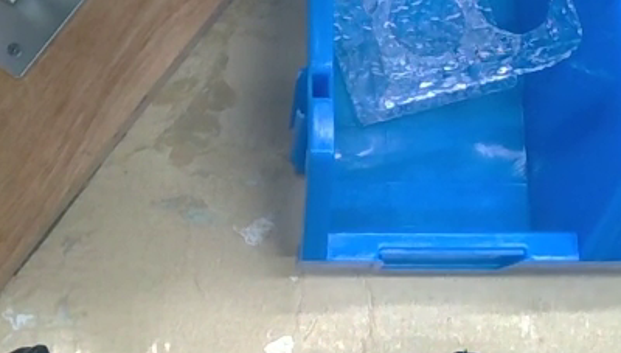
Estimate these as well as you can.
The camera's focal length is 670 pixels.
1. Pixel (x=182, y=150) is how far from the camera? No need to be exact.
0.39 m
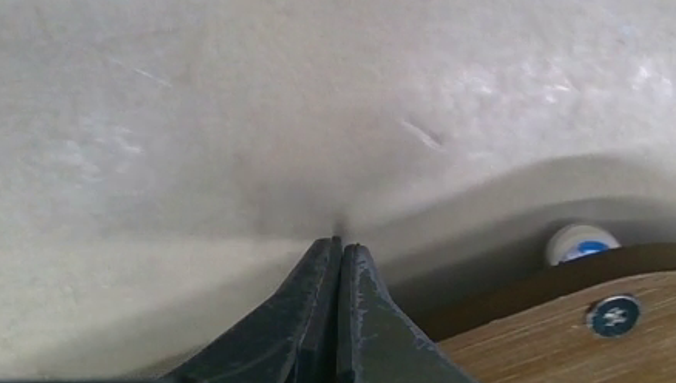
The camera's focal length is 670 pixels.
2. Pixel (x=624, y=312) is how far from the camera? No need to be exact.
0.14 m
